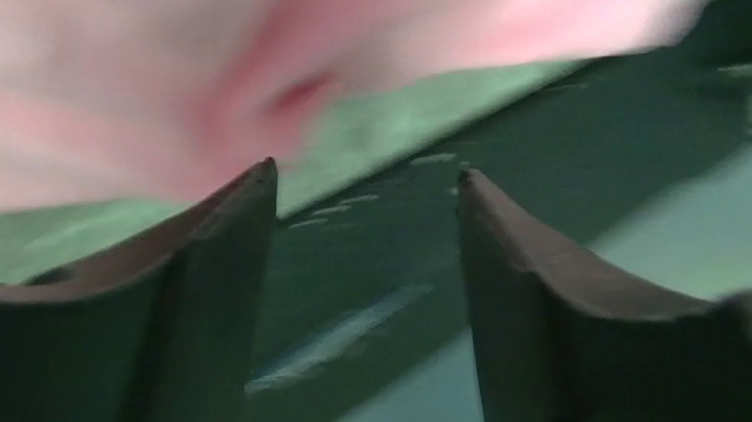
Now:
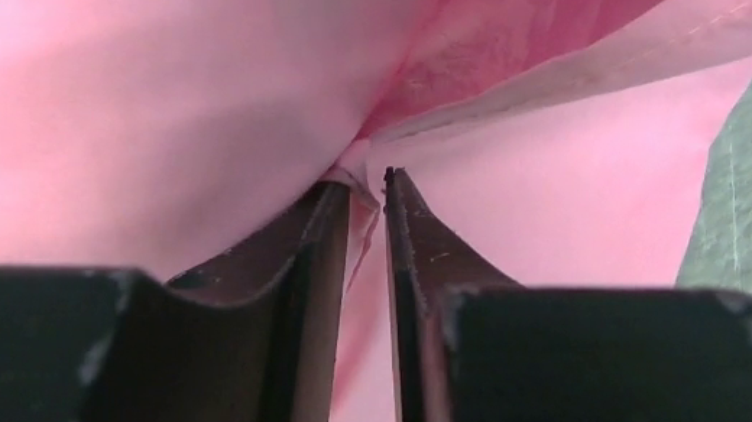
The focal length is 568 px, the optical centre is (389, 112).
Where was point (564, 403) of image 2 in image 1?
on the gripper
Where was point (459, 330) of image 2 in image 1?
on the gripper
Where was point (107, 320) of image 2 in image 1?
on the gripper
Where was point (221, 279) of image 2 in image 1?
on the gripper
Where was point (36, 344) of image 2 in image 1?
on the gripper
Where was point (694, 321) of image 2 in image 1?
on the gripper
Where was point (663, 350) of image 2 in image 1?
on the gripper
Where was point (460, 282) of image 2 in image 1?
on the gripper
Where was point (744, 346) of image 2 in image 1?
on the gripper
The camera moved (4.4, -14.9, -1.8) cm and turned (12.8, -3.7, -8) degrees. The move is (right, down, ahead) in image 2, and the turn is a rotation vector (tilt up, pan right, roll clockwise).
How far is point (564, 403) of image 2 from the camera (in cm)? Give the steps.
Match in image 1: it moves with the camera, so can't triangulate
Depth ≈ 2.9 cm
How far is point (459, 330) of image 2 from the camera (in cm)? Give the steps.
Match in image 1: it moves with the camera, so can't triangulate
Depth ≈ 3.2 cm
